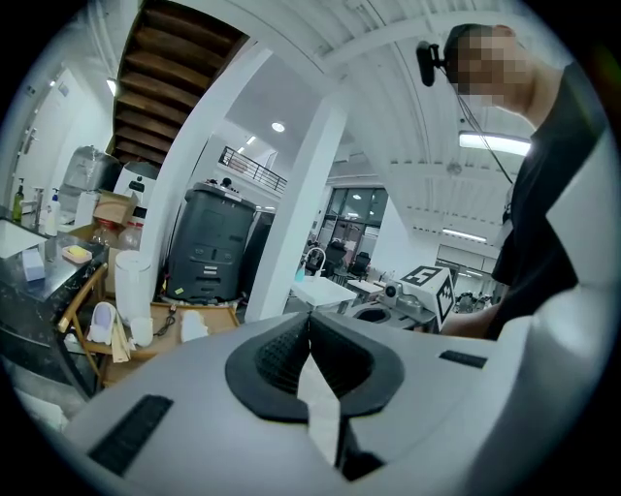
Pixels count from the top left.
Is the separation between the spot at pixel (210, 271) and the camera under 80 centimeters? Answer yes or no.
no
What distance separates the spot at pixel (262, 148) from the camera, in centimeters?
approximately 495.4 centimeters
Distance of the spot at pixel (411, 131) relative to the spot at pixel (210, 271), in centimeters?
approximately 273.0 centimeters
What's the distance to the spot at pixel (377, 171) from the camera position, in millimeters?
approximately 2271 millimeters
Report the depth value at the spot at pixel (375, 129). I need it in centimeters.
approximately 158.9 centimeters
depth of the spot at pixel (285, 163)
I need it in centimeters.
approximately 579.5 centimeters
